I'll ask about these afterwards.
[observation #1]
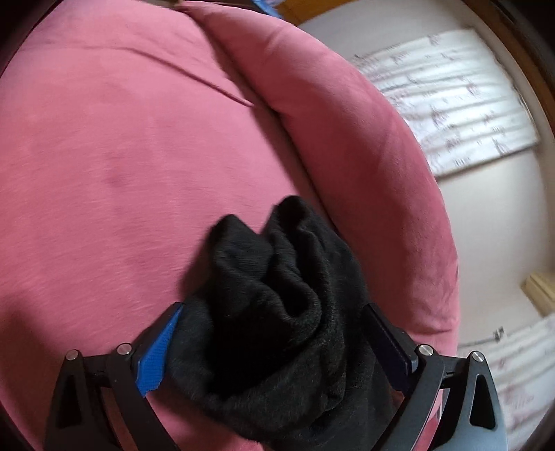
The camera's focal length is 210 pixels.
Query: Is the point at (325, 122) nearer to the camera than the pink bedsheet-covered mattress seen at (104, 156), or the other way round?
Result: pink bedsheet-covered mattress seen at (104, 156)
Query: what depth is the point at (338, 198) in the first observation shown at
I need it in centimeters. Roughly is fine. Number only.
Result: 30
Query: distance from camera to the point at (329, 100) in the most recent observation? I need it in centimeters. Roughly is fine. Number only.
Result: 24
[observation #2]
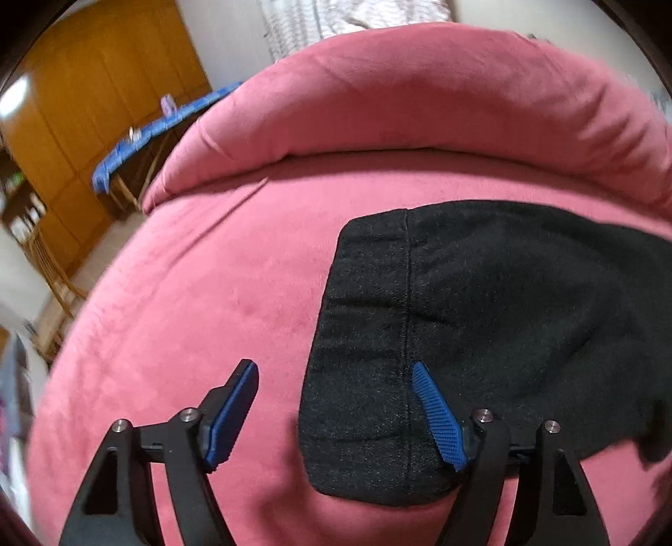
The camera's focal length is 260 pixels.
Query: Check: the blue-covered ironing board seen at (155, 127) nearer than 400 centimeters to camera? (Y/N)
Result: Y.
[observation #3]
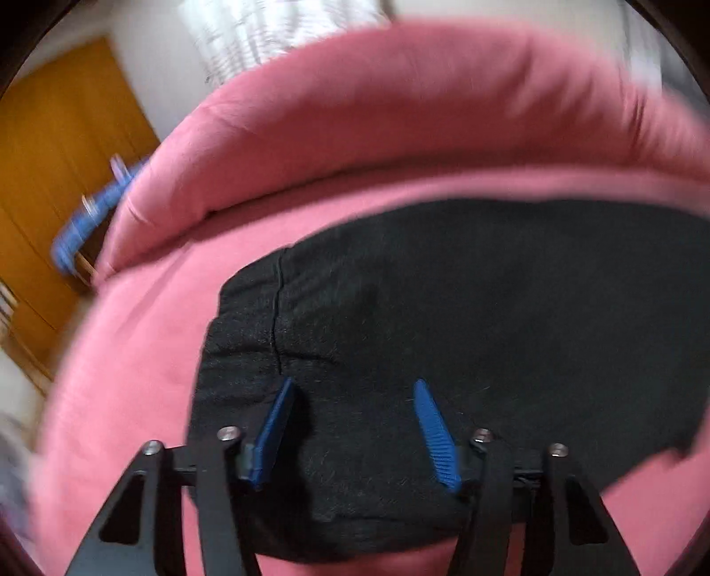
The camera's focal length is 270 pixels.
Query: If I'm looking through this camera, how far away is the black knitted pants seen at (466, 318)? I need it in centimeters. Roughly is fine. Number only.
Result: 13
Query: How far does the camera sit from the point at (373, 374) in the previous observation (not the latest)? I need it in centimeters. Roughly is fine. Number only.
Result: 12
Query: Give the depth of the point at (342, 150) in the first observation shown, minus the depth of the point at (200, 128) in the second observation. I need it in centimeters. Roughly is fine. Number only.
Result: -7
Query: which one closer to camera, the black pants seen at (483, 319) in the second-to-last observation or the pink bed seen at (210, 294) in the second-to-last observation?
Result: black pants
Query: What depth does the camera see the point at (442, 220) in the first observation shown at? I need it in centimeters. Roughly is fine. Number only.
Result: 25
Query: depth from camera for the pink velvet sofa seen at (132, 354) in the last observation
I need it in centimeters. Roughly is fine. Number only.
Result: 24
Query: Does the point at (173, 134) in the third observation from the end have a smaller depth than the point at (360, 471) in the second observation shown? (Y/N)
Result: N.
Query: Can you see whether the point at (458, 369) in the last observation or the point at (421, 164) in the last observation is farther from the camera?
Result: point at (421, 164) in the last observation
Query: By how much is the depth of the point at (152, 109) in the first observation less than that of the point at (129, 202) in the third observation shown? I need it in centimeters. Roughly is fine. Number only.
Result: 22
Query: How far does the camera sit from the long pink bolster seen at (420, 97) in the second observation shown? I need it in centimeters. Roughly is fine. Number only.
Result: 22
